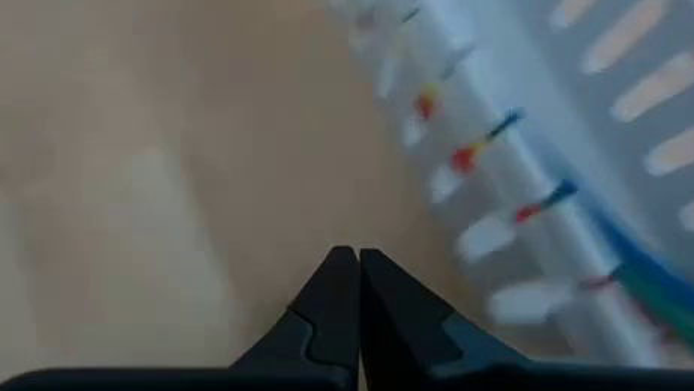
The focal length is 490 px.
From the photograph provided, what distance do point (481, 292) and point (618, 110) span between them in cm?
6.5

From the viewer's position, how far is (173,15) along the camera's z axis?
14.3 centimetres

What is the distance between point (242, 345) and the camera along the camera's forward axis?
0.118 m

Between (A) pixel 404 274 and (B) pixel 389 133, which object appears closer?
(A) pixel 404 274

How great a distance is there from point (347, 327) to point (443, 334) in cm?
1.3

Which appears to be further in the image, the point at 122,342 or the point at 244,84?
the point at 244,84

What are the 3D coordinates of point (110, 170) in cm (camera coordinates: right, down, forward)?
(-6.5, -0.7, 12.8)

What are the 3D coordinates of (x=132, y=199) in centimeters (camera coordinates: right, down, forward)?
(-5.8, 0.1, 12.6)

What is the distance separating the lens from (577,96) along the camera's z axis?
0.470 ft

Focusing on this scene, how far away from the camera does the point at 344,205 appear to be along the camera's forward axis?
0.426 feet

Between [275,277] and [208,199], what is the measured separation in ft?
0.091

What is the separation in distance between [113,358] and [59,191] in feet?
0.155

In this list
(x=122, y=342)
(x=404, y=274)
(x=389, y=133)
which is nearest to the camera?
(x=404, y=274)

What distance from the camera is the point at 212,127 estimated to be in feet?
0.438

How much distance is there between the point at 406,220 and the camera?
0.426 ft

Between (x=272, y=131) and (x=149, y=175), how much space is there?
0.036 meters

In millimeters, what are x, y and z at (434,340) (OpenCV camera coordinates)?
(11, 19, 66)

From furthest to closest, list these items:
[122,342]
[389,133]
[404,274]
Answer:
[389,133]
[122,342]
[404,274]

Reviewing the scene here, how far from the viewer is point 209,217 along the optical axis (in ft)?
0.415

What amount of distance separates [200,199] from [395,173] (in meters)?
0.053

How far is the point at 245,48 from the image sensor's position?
14.1 centimetres

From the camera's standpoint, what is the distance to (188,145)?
132 mm

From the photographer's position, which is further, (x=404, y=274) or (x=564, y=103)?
(x=564, y=103)
